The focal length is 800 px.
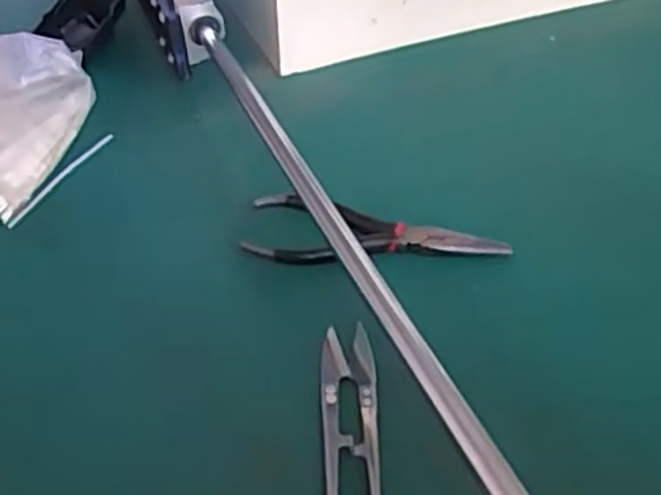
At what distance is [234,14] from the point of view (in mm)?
679

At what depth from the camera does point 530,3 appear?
59.7 cm

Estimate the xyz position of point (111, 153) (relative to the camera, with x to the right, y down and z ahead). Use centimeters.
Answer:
(-13.8, -5.9, 49.0)

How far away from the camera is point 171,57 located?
51.9 centimetres

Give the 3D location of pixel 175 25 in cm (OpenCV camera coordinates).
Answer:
(-9.9, -14.4, 49.6)

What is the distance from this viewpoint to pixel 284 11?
0.538 m

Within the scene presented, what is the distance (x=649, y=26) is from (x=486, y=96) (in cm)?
14.7

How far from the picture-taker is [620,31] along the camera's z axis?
0.603 meters

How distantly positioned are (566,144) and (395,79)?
11.7 centimetres

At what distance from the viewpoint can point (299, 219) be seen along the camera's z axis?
43.7cm

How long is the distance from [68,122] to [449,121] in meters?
0.254

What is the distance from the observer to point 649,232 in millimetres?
503

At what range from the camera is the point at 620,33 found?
601 mm

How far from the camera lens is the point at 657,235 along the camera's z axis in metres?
0.502

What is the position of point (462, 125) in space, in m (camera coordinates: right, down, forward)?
(0.086, -0.083, 0.553)

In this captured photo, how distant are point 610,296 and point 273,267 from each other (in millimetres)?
208

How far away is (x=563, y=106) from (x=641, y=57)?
76mm

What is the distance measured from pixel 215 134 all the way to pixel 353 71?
0.118 metres

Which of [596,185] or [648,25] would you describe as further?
[648,25]
